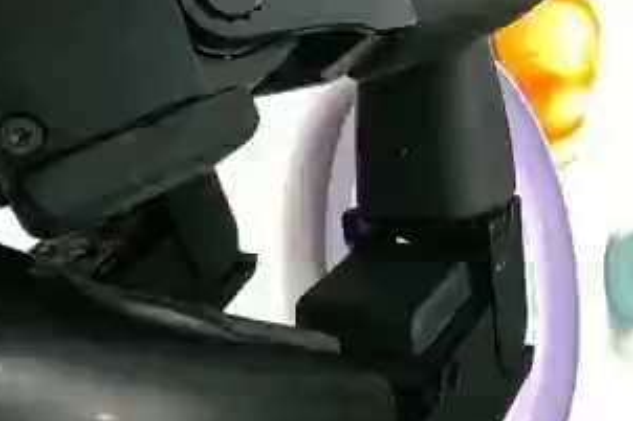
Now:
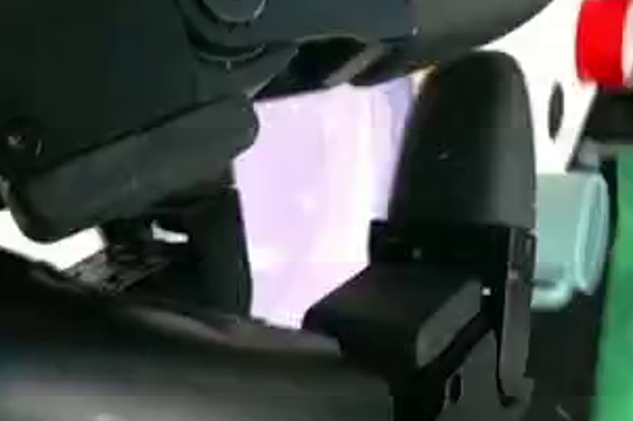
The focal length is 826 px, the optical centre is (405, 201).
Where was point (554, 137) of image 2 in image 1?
out of view
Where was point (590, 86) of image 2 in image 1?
out of view
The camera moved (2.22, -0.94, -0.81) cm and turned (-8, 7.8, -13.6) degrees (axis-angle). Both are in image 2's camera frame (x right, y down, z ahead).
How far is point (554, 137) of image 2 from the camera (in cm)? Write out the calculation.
Match in image 1: out of view, so can't triangulate
Estimated depth ~ 78.6 cm
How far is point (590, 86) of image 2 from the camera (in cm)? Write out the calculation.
Match in image 1: out of view, so can't triangulate
Estimated depth ~ 88.6 cm
